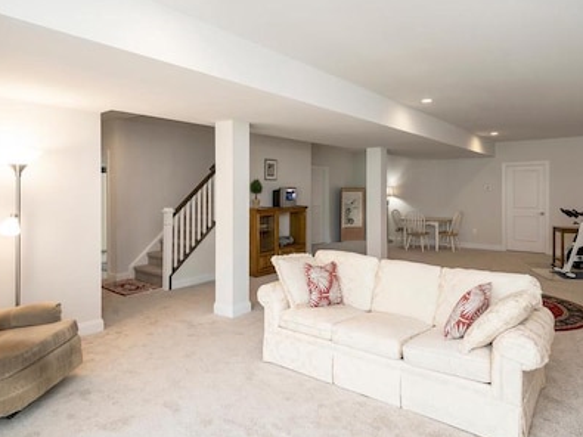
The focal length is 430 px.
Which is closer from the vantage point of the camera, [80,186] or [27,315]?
[27,315]

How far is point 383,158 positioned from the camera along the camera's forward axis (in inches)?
308

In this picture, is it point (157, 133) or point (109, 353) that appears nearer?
point (109, 353)

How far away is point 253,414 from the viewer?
111 inches

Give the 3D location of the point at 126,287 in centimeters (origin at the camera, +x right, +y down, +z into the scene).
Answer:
(-243, 100, 657)

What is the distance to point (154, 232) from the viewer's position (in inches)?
300

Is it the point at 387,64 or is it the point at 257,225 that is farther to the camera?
the point at 257,225

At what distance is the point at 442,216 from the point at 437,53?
7805mm

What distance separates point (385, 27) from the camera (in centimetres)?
305

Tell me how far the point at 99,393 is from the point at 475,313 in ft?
8.69

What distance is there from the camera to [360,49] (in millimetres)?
3535

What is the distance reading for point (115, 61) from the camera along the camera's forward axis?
281 cm

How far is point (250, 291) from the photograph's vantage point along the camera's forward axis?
6255 millimetres

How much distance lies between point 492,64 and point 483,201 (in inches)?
273

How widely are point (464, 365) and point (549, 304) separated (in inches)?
133

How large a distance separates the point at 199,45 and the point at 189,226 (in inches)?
157

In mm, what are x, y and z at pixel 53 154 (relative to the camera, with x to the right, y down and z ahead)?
(-2294, -633, 4292)

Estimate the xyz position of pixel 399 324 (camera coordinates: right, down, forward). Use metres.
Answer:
(0.80, 0.77, 3.16)

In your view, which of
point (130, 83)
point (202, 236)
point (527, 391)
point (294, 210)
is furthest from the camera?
point (294, 210)

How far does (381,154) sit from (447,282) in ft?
16.0

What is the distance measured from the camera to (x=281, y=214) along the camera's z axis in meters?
8.22

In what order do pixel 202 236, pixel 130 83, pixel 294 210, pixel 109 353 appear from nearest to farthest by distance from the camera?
1. pixel 130 83
2. pixel 109 353
3. pixel 202 236
4. pixel 294 210

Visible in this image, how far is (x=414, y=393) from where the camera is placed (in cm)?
277
